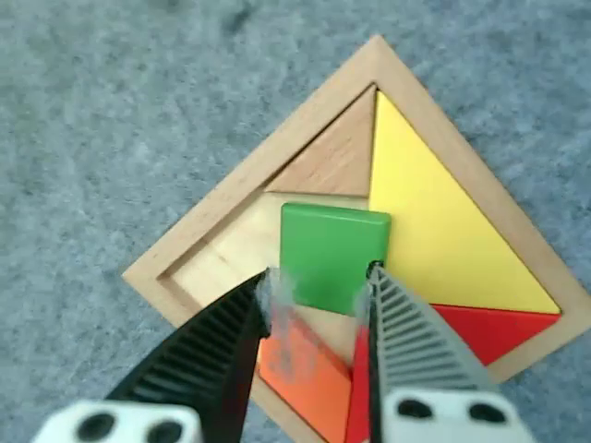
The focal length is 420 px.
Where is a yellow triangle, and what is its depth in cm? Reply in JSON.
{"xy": [444, 232], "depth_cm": 13.6}
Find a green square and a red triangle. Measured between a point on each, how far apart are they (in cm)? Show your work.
Green square: pixel (328, 254), depth ≈ 13.8 cm
Red triangle: pixel (489, 332), depth ≈ 14.6 cm
Offset in the image plane ≈ 6.3 cm
Depth offset = 14.6 − 13.8 = 0.8 cm
Total distance = √(offset in the image plane² + depth offset²) = √(6.3² + 0.8²) = 6.4 cm
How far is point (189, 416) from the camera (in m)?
0.073
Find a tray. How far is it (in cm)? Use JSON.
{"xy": [232, 180], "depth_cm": 13.8}
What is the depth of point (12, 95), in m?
0.145
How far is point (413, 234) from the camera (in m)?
0.137
